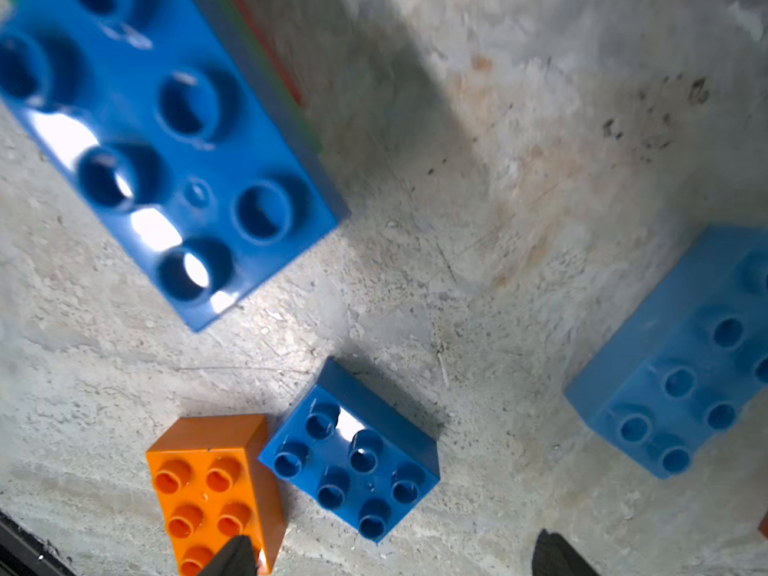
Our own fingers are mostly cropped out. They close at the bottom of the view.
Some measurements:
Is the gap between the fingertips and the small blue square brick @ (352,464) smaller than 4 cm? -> Yep
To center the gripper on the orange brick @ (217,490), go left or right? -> Left
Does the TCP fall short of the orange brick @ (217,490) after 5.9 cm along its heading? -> Nope
